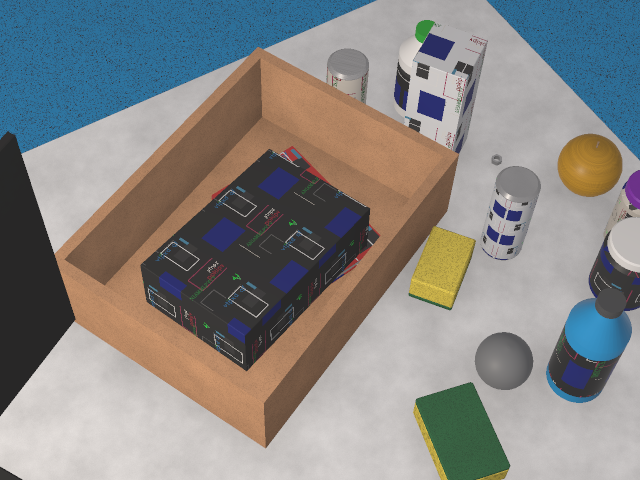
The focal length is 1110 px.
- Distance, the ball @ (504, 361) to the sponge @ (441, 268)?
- 15 cm
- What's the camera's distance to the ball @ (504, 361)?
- 125 cm
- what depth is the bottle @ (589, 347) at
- 119 cm
